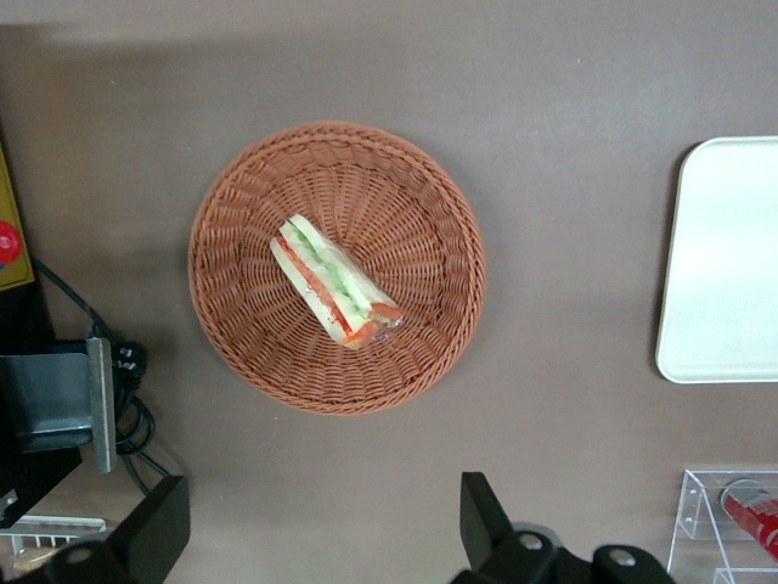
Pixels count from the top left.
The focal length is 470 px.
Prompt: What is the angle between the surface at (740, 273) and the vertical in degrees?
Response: 89 degrees

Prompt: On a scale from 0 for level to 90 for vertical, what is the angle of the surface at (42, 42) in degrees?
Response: 0 degrees

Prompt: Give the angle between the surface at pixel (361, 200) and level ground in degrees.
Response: 2 degrees

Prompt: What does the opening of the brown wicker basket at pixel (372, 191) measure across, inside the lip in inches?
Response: 11in

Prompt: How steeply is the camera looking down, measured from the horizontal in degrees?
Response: 77 degrees

